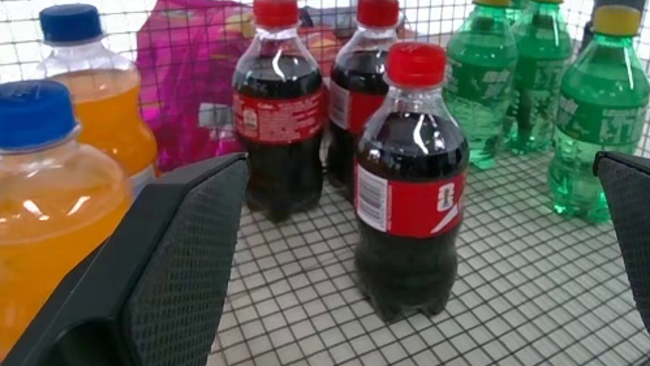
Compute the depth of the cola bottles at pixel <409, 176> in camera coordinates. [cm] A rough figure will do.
26
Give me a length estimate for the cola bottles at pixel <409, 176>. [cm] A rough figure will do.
15
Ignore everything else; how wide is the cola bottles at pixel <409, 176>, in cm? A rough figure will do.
6
